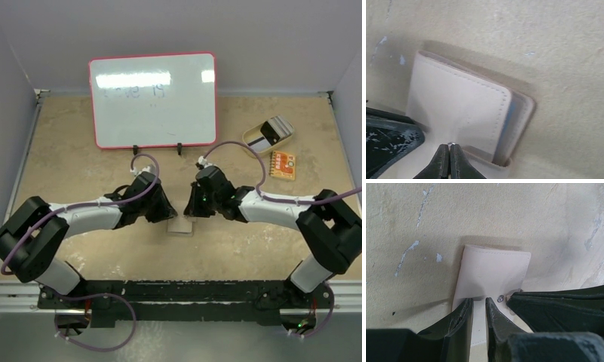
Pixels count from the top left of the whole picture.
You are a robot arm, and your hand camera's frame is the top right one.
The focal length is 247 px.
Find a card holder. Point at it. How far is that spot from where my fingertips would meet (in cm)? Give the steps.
Where the fingertips would meet: at (449, 149), depth ≈ 15.0 cm
Card holder: at (465, 105), depth ≈ 15.3 cm
Ahead = object depth - fingertip depth = 15.3 - 15.0 = 0.3 cm
Right of the fingertips ≈ 1.0 cm
Down from the fingertips ≈ -2.7 cm
Total distance = √(ahead² + right² + down²) = √(0.3² + 1.0² + (-2.7)²) = 2.9 cm
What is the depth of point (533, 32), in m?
0.131
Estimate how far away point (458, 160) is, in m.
0.114
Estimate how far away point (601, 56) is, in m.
0.120
